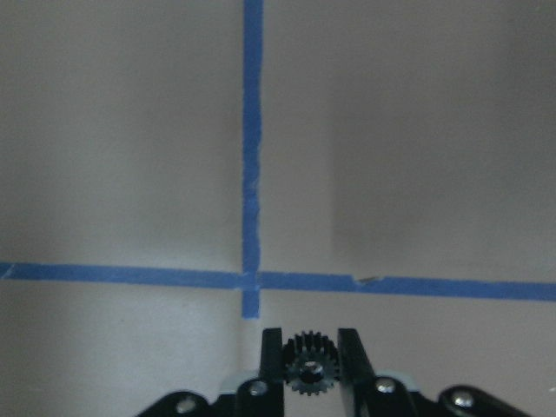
Prompt: What's the range from the camera to the surface at <376, 352>? Reply in plain English.
Response: I'd estimate 0.221 m.

Prompt: Find the real distance, not the image one, between the surface at <58, 386> and the bearing gear at <310, 370>. Reply in plain English.
Response: Roughly 0.183 m in a straight line.

Prompt: Which lies at the greater depth: the surface at <465, 239> or the bearing gear at <310, 370>? Reply in plain English.
Response: The surface at <465, 239> is the more distant one.

Prompt: Where along the depth axis is the surface at <64, 327>, counting from the camera? Reply in plain English.
Response: Depth: 0.233 m.

Prompt: What's the camera depth reading for the surface at <137, 195>? Reply in plain English.
Response: I'd estimate 0.220 m.

Prompt: Could you tell me how far apart the surface at <364, 221> and the surface at <64, 327> really are? Reply in plain English.
Response: Roughly 0.181 m in a straight line.

Prompt: Estimate how far from the lens the surface at <364, 221> is. Reply in plain English.
Response: Roughly 0.213 m.

Prompt: How far is the surface at <382, 283> from me, looking through this camera? Reply in plain English.
Response: The depth is 0.216 m.

